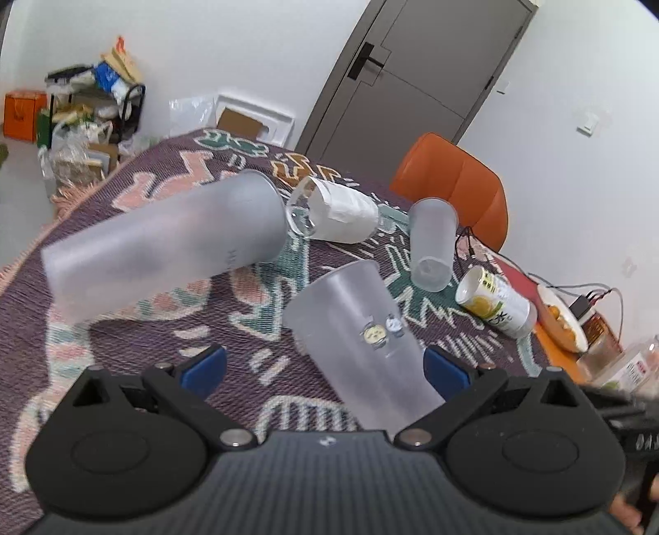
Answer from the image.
What is the true 3D distance from the point at <187, 244> to the point at <247, 106>?
A. 101.3 cm
B. 158.9 cm
B
Guess how far the point at <287, 42> is from the lens.
A. 261.1 cm
B. 60.3 cm
C. 125.5 cm
C
Report the point-to-point distance between the point at <287, 42> and the point at <301, 121>.
A. 47.9 cm
B. 78.0 cm
A
Does the camera see the point at <187, 244> from a shorter distance than the point at <247, 106>?
A. Yes
B. No
A
More than 20 cm between the camera and the point at <362, 218>?
A. No
B. Yes
B
Estimate the distance from the camera to the point at <301, 121>.
A. 156.7 cm
B. 328.5 cm
C. 688.4 cm
D. 74.8 cm
A
Distance, the point at <113, 257> to the point at <362, 218>?
A. 42.5 cm
B. 26.1 cm
B
Need depth of the point at <178, 159> from the camera.
A. 63.2 cm
B. 110.7 cm
C. 36.0 cm
C
